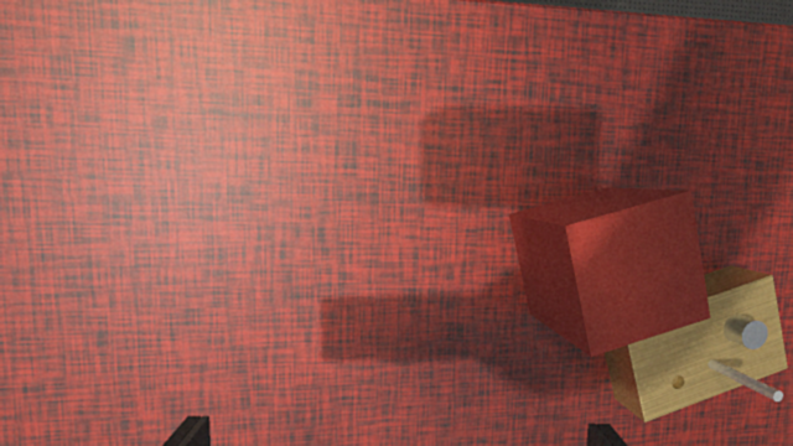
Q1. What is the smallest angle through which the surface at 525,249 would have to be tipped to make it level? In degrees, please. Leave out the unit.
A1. 90

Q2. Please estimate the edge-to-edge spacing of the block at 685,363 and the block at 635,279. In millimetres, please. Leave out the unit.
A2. 8

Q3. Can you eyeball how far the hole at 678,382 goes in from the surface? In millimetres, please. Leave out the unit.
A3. 4

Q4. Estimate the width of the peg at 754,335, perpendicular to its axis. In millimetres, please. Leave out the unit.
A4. 13

